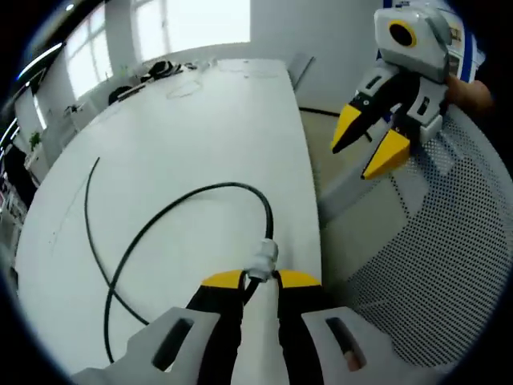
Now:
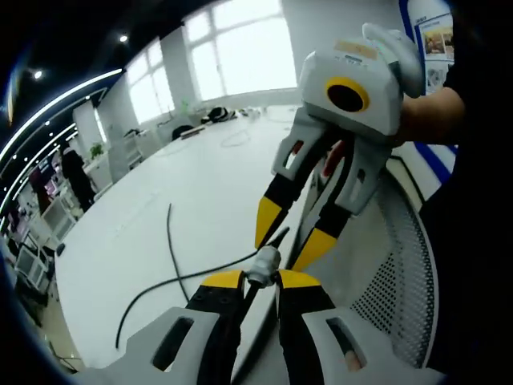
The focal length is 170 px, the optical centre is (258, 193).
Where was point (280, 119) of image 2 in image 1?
[234, 69]
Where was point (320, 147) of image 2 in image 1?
moved
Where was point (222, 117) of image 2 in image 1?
[166, 72]
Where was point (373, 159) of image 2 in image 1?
moved
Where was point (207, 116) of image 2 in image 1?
[148, 73]
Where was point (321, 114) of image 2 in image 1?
moved
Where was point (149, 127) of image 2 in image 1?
[86, 99]
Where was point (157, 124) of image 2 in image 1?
[94, 94]
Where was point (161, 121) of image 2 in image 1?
[98, 90]
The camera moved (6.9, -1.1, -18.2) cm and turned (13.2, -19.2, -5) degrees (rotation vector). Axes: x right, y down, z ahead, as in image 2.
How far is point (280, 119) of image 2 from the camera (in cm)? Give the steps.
Match in image 1: (234, 69)
Lens distortion: too large to triangulate
Estimated depth ≈ 119.5 cm
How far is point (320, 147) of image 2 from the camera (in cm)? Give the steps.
Match in image 1: it moved, so can't triangulate
Estimated depth ≈ 13.0 cm
